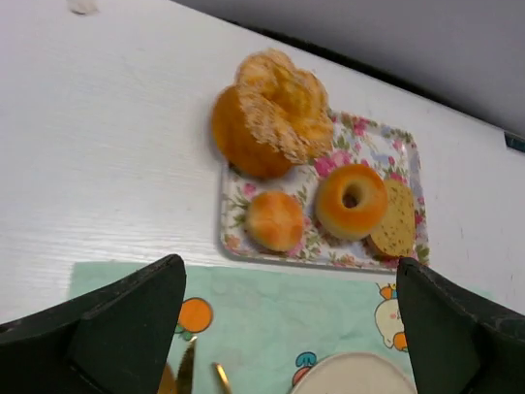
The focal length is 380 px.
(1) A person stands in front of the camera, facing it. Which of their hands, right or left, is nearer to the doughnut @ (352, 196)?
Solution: Left
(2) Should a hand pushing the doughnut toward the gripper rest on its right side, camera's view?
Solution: Yes
